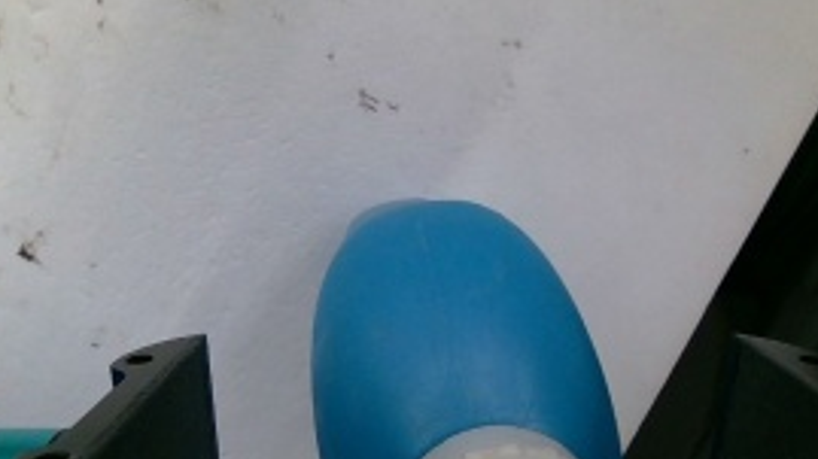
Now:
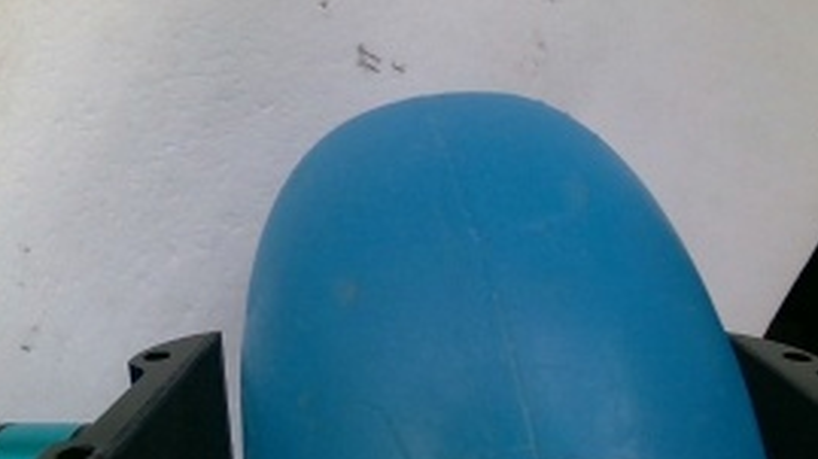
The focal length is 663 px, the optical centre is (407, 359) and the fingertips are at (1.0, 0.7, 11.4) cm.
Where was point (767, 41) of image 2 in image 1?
[696, 74]
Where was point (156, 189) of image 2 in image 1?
[197, 213]
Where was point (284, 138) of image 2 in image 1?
[301, 167]
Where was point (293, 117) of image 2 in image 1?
[308, 149]
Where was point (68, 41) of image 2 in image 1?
[122, 94]
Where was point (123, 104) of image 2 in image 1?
[168, 144]
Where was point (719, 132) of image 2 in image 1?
[658, 151]
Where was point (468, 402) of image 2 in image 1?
[440, 391]
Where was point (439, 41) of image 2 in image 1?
[426, 83]
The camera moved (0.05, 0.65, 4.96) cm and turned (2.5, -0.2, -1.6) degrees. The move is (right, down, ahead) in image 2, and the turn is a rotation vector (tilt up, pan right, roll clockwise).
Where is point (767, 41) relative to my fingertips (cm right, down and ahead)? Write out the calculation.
In image 1: (696, 74)
Lens distortion: small
Without the rotation = (696, 74) rotated by (-2.5, 0.2, 1.6) degrees = (701, 115)
Parallax in y = 115 - 41 = 74 px
Pixels from centre = 115 - 359 = -244 px
Depth = (focal length * move down - pixels from centre * move ahead) / parallax = (663 * 0.65 - (-244) * 4.96) / 74 = (430.95 - (-1210.24)) / 74 = 1641.19 / 74 = 22.2 cm
Right of the camera: about 12.2 cm
Down from the camera: about -10.8 cm
Offset = (right, down, depth) - fingertips = (12.2, -10.8, 22.2) - (1.0, 0.7, 11.4) = (11.2, -11.5, 10.8) cm
Between the fingers? no
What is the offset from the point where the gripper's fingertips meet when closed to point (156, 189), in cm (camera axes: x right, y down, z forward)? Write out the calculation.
In image 1: (197, 213)
Lens distortion: small
Without the rotation = (197, 213) rotated by (-2.5, 0.2, 1.6) degrees = (205, 238)
Parallax in x = 205 - 156 = 49 px
Pixels from centre = 205 - 407 = -202 px
Depth = (focal length * move right - pixels from centre * move ahead) / parallax = (663 * 0.05 - (-202) * 4.96) / 49 = (33.15 - (-1001.92)) / 49 = 1035.07 / 49 = 21.1 cm
Right of the camera = (x - centre x) * depth / focal length = (156 - 407) * 21.1 / 663 = -8.0 cm
Down from the camera = (y - centre y) * depth / focal length = (189 - 359) * 21.1 / 663 = -5.4 cm
Offset = (right, down, depth) - fingertips = (-8.0, -5.4, 21.1) - (1.0, 0.7, 11.4) = (-9.0, -6.1, 9.7) cm
Between the fingers? no
